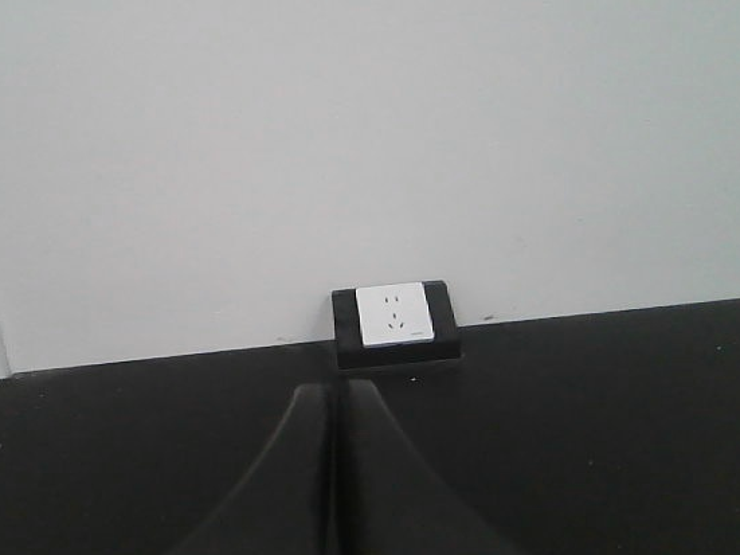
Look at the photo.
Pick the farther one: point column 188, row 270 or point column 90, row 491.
point column 188, row 270
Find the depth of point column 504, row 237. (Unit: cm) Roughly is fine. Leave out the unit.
84
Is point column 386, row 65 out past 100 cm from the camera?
nope
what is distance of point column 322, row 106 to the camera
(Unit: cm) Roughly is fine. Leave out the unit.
76
